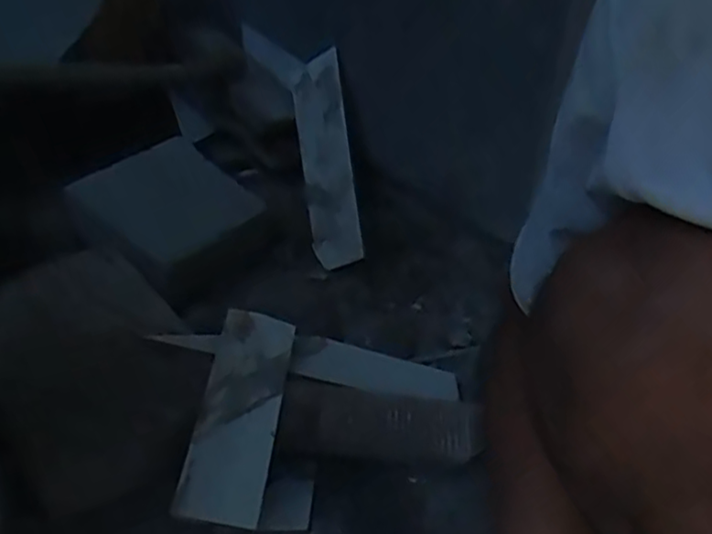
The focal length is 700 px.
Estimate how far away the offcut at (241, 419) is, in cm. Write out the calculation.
Opposite edges: (255, 312), (213, 523)
True span ≈ 20.7 cm
Span in pixels = √((255 - 213)² + (523 - 312)²) = 215 px
Distance from the camera = focal length · true span / span in pixels = 700 · 20.7 / 215 = 67.4 cm
